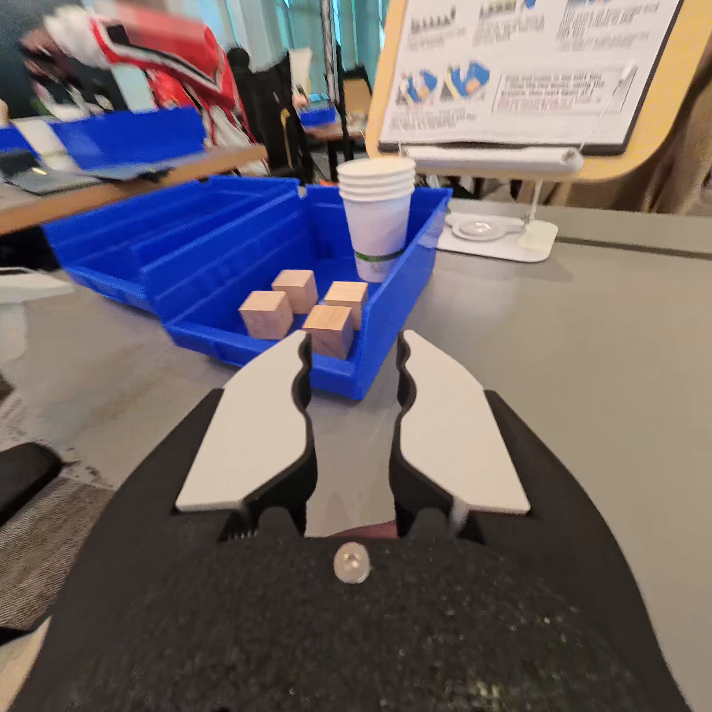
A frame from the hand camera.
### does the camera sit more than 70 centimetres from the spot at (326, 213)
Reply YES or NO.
NO.

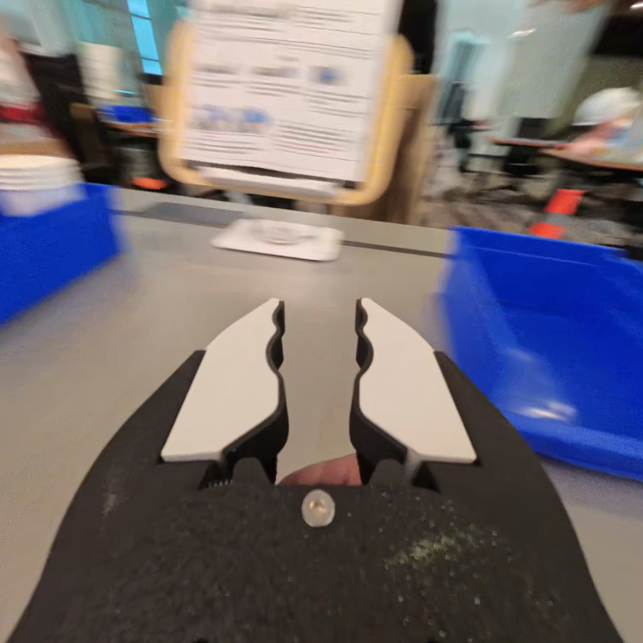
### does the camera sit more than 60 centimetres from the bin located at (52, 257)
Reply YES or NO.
NO.

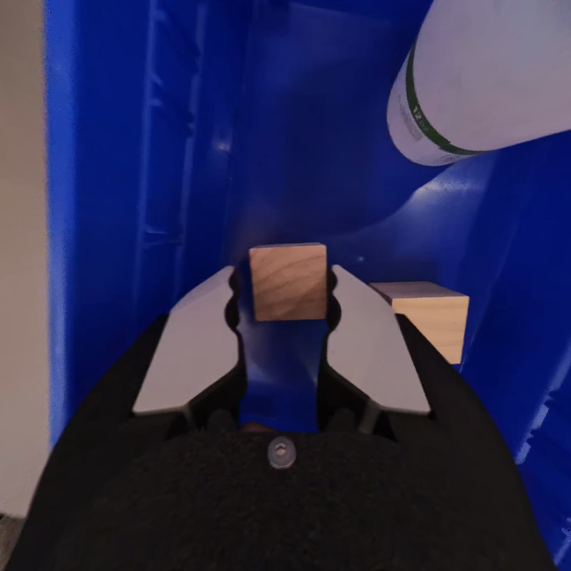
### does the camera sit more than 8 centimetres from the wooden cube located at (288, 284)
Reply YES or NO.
YES.

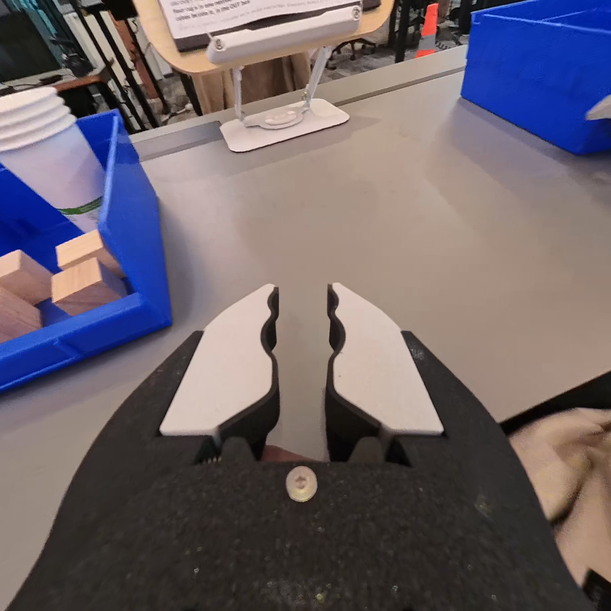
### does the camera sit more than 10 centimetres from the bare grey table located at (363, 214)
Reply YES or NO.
YES.

